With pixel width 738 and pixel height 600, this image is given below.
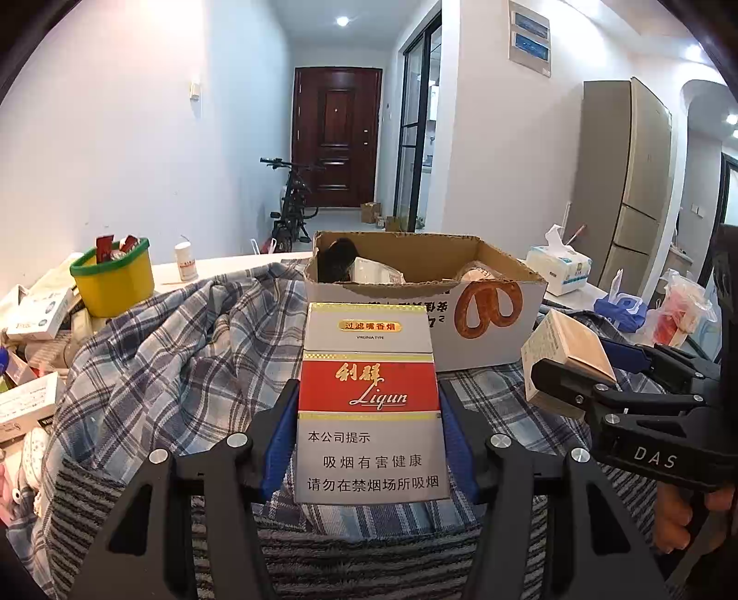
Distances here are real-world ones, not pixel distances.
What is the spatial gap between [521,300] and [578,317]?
172 millimetres

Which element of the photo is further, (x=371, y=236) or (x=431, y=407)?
(x=371, y=236)

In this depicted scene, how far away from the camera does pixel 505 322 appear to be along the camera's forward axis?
0.775 feet

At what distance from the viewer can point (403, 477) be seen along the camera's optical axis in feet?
0.293

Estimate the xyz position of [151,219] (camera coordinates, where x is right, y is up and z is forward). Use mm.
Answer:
(-757, 319, 732)

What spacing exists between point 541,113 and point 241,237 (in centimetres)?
212.4

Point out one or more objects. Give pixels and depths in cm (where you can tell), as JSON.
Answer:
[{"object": "yellow tub", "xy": [113, 279]}, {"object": "cardboard box", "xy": [443, 319], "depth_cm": 22.6}]

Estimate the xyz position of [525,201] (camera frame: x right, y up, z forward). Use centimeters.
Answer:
(96.8, 68.3, 146.4)

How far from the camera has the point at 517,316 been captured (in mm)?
235

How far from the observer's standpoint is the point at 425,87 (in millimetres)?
1799

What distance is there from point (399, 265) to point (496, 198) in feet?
4.798

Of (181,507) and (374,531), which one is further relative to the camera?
(374,531)

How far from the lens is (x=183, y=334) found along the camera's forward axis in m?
0.248

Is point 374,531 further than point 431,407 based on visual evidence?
Yes

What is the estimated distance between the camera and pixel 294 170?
1804mm

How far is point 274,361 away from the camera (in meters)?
0.264

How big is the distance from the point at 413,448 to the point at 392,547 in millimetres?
66

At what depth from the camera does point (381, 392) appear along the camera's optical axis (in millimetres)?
106
